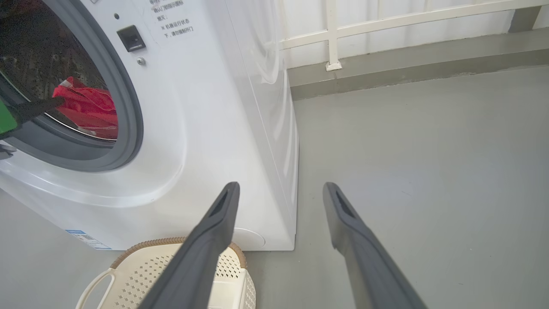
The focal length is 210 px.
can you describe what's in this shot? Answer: A white front-load washer with red fabric in its drum stands on a grey floor, with a cream basket in front of it, a pale railing behind and two dark gripper fingers in the foreground.
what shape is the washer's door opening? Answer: The door opening is round.
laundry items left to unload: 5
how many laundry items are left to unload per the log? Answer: There are 5 laundry items left to unload.
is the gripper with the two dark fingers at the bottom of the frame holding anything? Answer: No, its two fingers are open with nothing between them.
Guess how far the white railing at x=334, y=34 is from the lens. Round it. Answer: 31 in
